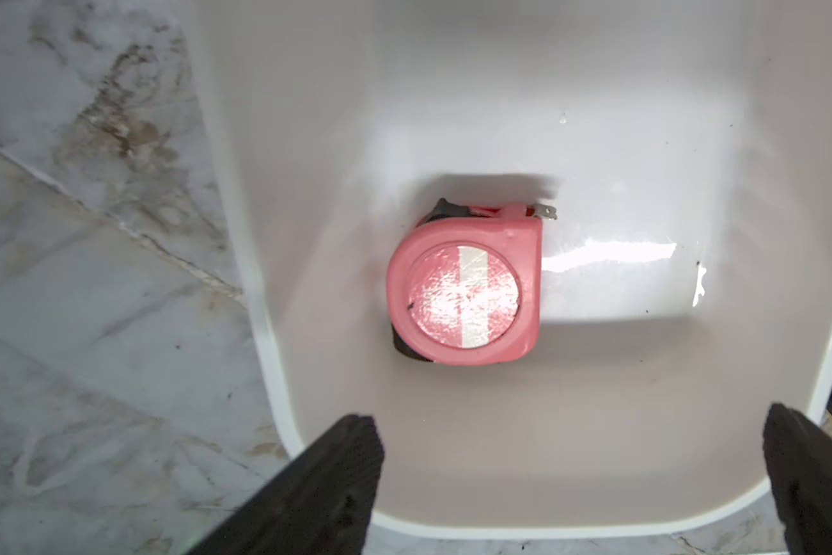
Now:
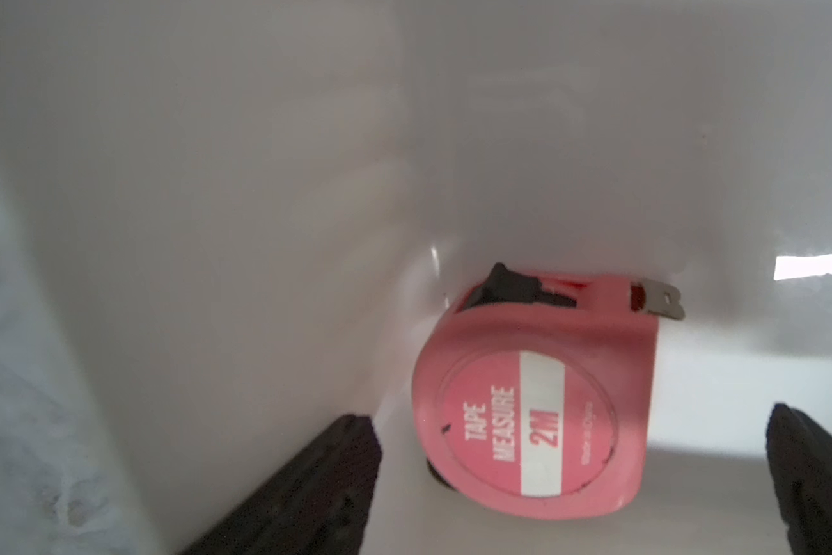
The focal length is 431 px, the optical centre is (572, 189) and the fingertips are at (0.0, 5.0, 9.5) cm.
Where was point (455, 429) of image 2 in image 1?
[417, 305]
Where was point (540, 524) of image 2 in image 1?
[475, 374]
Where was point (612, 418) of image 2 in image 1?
[517, 285]
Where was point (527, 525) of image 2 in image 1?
[467, 378]
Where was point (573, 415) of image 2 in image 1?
[493, 286]
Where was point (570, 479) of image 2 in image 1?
[493, 331]
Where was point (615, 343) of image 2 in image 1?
[516, 234]
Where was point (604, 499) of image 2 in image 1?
[515, 345]
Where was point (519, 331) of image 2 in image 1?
[456, 235]
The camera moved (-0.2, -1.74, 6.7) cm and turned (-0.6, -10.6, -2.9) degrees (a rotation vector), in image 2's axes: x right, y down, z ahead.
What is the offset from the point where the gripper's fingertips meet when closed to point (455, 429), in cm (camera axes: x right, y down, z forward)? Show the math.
Same point in image 1: (417, 305)
Lens distortion: small
With the camera's turn undone = (417, 305) rotated by (0.6, 10.6, 2.9) degrees = (497, 289)
Shift in y = 289 - 429 = -140 px
Pixels from centre = 289 - 189 = 100 px
Depth = (focal length × move down - pixels from centre × move ahead) / shift = (431 × (-1.74) - 100 × 6.7) / (-140) = (-749.94 - 670) / (-140) = -1419.94 / (-140) = 10.1 cm
Right of the camera ≈ -2.7 cm
Down from the camera ≈ 5.2 cm
From the fingertips = (right, down, depth) - fingertips = (-2.7, 5.2, 10.1) - (0.0, 5.0, 9.5) = (-2.7, 0.2, 0.6) cm
Would closing now pinch that exact spot? maybe
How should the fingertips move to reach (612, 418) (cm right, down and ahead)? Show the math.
Same point in image 1: (517, 285)
Lens distortion: small
With the camera's turn undone = (517, 285) rotated by (0.6, 10.6, 2.9) degrees = (592, 279)
Shift in y = 279 - 418 = -139 px
Pixels from centre = 279 - 189 = 90 px
Depth = (focal length × move down - pixels from centre × move ahead) / shift = (431 × (-1.74) - 90 × 6.7) / (-139) = (-749.94 - 603) / (-139) = -1352.94 / (-139) = 9.7 cm
Right of the camera ≈ 0.9 cm
Down from the camera ≈ 4.8 cm
From the fingertips = (right, down, depth) - fingertips = (0.9, 4.8, 9.7) - (0.0, 5.0, 9.5) = (0.9, -0.2, 0.2) cm
Would closing now pinch that exact spot? yes
